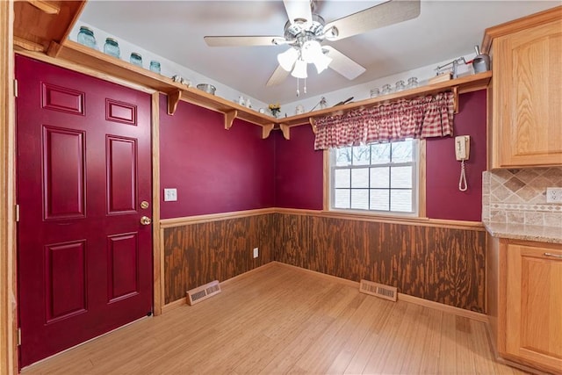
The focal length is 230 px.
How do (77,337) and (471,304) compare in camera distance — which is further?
(471,304)

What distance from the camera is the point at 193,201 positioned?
260cm

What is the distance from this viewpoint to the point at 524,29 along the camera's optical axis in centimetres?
167

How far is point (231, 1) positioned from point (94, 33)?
4.00 ft

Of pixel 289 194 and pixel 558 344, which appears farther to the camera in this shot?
pixel 289 194

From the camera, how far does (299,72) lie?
71.3 inches

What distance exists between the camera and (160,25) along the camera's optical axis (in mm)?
1910

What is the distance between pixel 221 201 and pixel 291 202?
109 cm

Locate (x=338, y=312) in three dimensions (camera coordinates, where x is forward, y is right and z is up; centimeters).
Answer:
(231, 57, -123)

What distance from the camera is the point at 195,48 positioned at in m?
2.24

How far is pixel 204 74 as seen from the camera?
2752 mm

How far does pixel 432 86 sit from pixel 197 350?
9.94 ft

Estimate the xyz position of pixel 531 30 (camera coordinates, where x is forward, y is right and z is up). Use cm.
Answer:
(165, 177, 111)

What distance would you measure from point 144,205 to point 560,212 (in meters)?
3.46

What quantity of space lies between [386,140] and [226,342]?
2.50m

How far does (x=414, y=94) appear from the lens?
2338 millimetres

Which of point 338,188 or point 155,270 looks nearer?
point 155,270

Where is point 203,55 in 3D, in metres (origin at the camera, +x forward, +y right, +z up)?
(2.35, -0.78, 1.32)

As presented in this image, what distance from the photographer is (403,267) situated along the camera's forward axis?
8.37 feet

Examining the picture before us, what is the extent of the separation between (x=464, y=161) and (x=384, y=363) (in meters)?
1.90

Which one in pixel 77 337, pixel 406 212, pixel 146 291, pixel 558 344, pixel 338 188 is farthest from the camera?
pixel 338 188

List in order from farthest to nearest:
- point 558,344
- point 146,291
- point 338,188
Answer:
point 338,188, point 146,291, point 558,344

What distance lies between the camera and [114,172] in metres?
1.98
